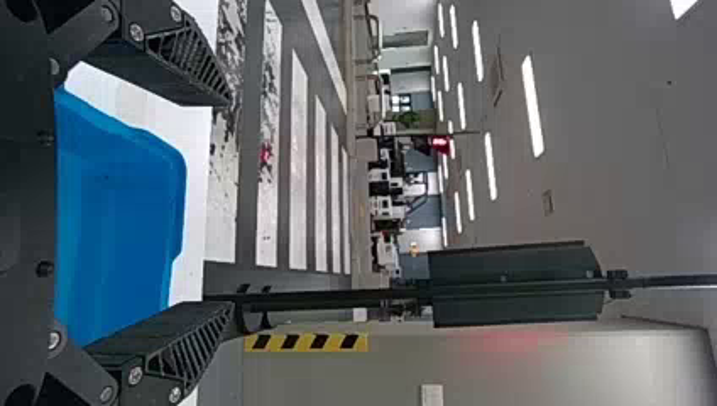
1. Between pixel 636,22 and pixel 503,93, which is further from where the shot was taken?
pixel 503,93
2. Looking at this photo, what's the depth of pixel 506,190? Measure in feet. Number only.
17.2
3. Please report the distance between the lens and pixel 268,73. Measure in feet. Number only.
10.1
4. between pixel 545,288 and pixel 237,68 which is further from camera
pixel 237,68
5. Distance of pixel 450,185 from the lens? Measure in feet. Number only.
23.2
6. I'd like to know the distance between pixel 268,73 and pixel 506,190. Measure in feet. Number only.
12.1
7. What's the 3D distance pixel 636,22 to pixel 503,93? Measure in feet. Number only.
8.7
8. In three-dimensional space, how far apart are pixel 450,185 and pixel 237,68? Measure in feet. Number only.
17.3
